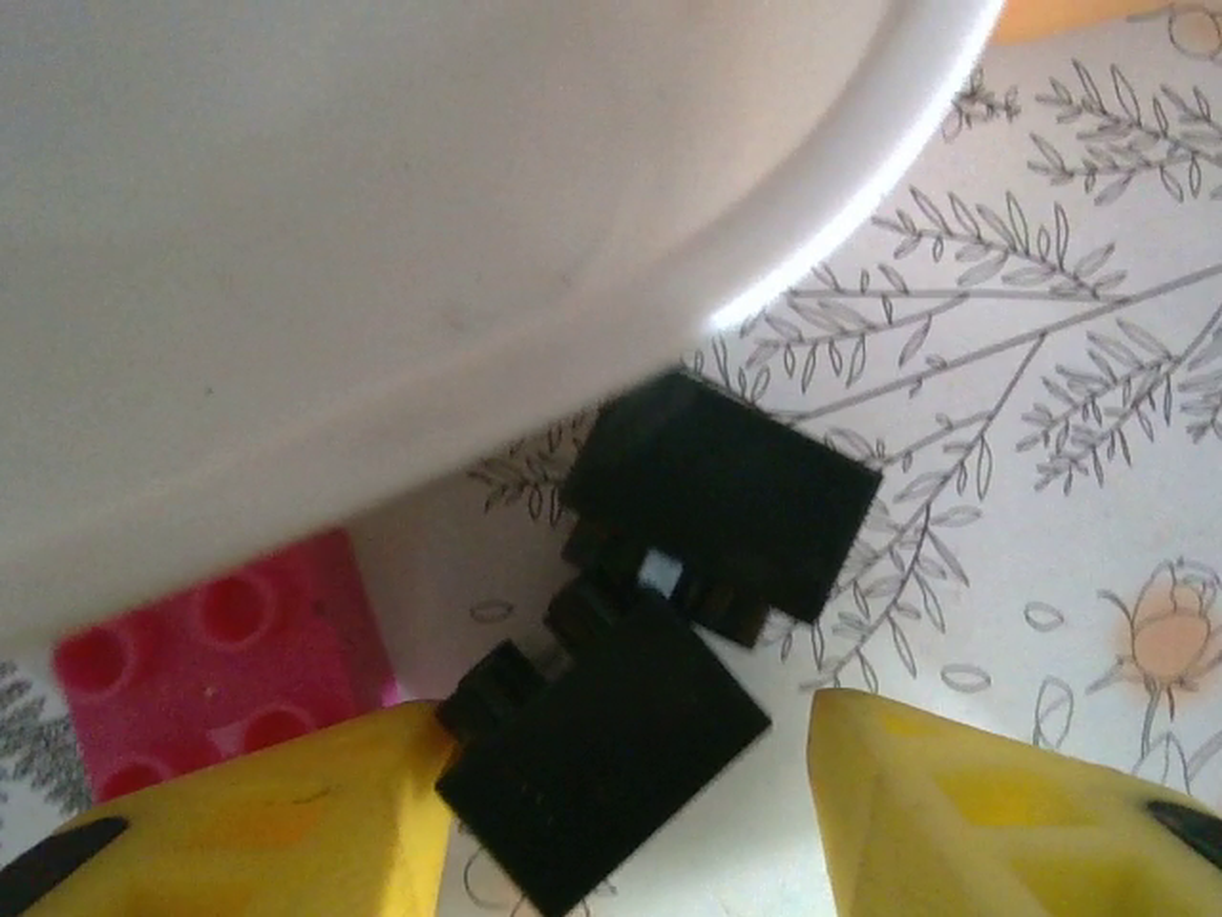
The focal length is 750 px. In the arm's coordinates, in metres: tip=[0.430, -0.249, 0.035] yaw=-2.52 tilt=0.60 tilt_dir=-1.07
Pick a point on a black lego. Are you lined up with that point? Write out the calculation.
Black lego: at (608, 761)
Where the gripper would land if it went straight down: (631, 731)
Offset right in the picture ~ -0.004 m
Offset up in the picture ~ -0.001 m
Picture right, in the arm's axes = (cos(yaw), sin(yaw)) = (cos(-2.52), sin(-2.52)) = (-0.813, -0.582)
Picture up, in the arm's axes = (-sin(yaw), cos(yaw)) = (0.582, -0.813)
Move = offset right * picture right + offset up * picture up = -0.004 * (-0.813, -0.582) + (-0.001) * (0.582, -0.813) = (0.003, 0.003) m
New position = tip + move = (0.430, -0.249) + (0.003, 0.003) = (0.433, -0.246) m
Length of the move = sqrt(0.003**2 + 0.003**2) = 0.004 m
Lined up (within 0.02 m)? 0.004 < 0.02, so yes
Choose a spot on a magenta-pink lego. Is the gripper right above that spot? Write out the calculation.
Magenta-pink lego: at (210, 660)
Where the gripper would land if it went straight down: (631, 731)
Offset right in the picture ~ -0.050 m
Offset up in the picture ~ 0.010 m
Picture right, in the arm's axes = (cos(yaw), sin(yaw)) = (cos(-2.52), sin(-2.52)) = (-0.813, -0.582)
Picture up, in the arm's axes = (-sin(yaw), cos(yaw)) = (0.582, -0.813)
Move = offset right * picture right + offset up * picture up = -0.050 * (-0.813, -0.582) + 0.010 * (0.582, -0.813) = (0.046, 0.021) m
New position = tip + move = (0.430, -0.249) + (0.046, 0.021) = (0.476, -0.228) m
Length of the move = sqrt(0.046**2 + 0.021**2) = 0.051 m
Lined up (within 0.02 m)? 0.051 >= 0.02, so no
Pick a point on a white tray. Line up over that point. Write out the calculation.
White tray: at (382, 230)
Where the gripper would land if it went straight down: (631, 731)
Offset right in the picture ~ -0.035 m
Offset up in the picture ~ 0.071 m
Picture right, in the arm's axes = (cos(yaw), sin(yaw)) = (cos(-2.52), sin(-2.52)) = (-0.813, -0.582)
Picture up, in the arm's axes = (-sin(yaw), cos(yaw)) = (0.582, -0.813)
Move = offset right * picture right + offset up * picture up = -0.035 * (-0.813, -0.582) + 0.071 * (0.582, -0.813) = (0.070, -0.037) m
New position = tip + move = (0.430, -0.249) + (0.070, -0.037) = (0.500, -0.286) m
Length of the move = sqrt(0.070**2 + (-0.037)**2) = 0.079 m
Lined up before the move (within 0.02 m)? 0.079 >= 0.02, so no
